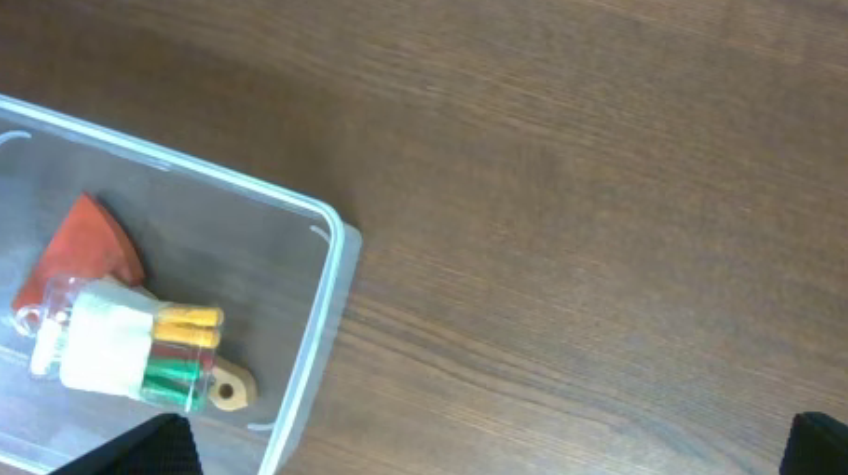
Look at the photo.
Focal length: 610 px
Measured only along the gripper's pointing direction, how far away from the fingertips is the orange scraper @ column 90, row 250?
30 centimeters
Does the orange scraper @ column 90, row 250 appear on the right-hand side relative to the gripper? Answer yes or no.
no
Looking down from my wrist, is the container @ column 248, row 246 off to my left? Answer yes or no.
yes
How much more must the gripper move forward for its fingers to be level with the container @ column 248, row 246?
30 centimeters
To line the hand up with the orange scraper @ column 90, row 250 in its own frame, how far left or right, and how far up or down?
left: 27 centimeters and down: 12 centimeters
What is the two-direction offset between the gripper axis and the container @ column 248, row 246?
left: 16 centimeters and down: 12 centimeters
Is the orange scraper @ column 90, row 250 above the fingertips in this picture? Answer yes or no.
yes
